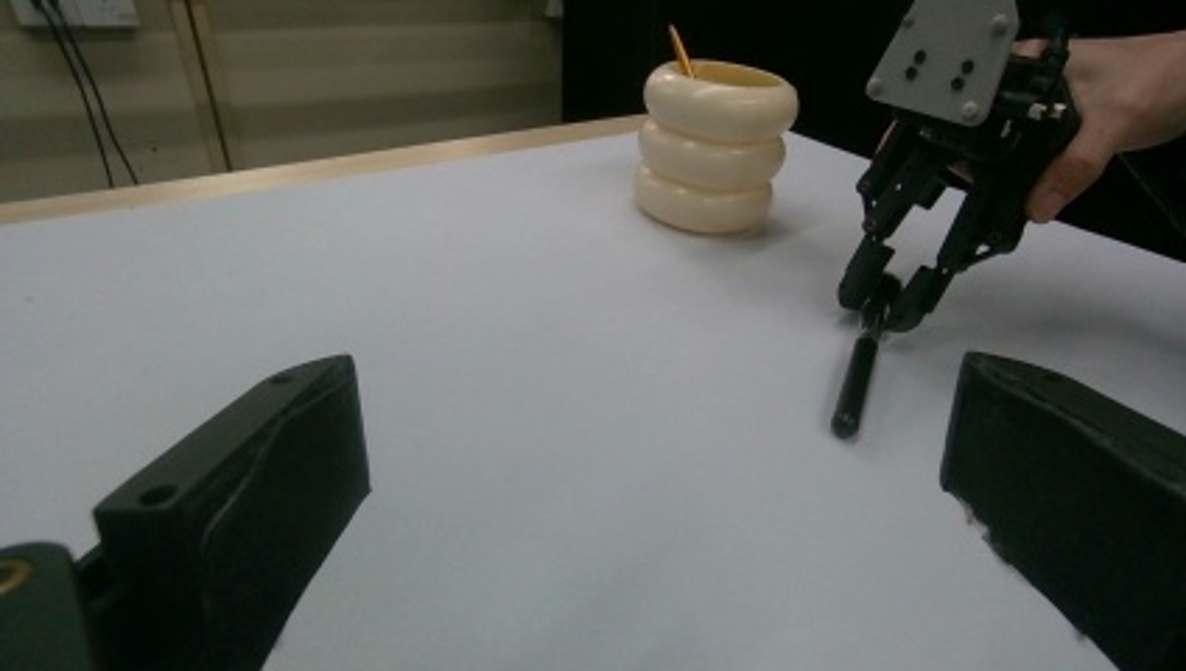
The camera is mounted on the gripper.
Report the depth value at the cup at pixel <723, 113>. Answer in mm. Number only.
372
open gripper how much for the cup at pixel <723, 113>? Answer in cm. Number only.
10.1
